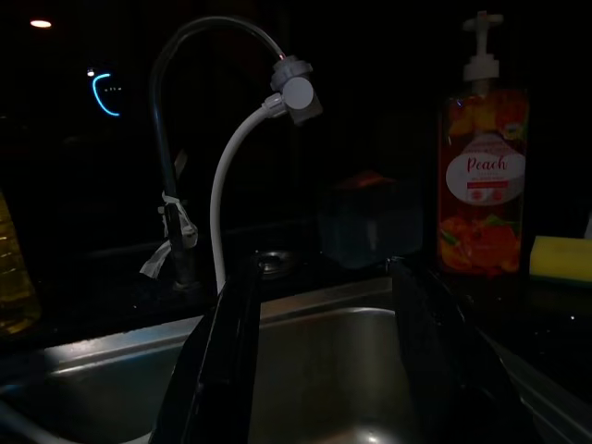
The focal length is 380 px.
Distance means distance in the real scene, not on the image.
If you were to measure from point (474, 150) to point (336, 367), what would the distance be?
0.298m

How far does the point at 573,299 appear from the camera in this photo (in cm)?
37.4

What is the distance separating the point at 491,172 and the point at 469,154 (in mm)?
31

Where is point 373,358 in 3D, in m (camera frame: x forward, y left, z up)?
(0.447, -0.093, -0.172)

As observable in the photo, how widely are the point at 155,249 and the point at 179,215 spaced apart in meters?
0.111

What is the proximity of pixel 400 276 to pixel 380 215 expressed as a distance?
15.57 inches

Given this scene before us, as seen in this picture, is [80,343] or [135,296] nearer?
[80,343]

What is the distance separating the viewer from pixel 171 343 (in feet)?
1.356

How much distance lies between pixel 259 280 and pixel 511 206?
401mm

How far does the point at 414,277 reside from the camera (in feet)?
0.302

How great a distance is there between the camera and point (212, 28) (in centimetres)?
36.7

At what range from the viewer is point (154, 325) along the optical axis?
0.424 m

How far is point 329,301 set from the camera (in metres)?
0.459

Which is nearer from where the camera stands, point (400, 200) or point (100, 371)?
point (100, 371)

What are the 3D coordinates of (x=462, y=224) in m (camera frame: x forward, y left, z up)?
(0.424, -0.189, -0.010)

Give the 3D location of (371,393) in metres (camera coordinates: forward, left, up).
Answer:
(0.454, -0.092, -0.218)

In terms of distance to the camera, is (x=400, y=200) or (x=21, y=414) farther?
(x=400, y=200)

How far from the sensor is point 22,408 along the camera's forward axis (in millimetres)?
368

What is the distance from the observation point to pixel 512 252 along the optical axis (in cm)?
42.5

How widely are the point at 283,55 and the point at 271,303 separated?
277 millimetres

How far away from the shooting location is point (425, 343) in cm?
7.8
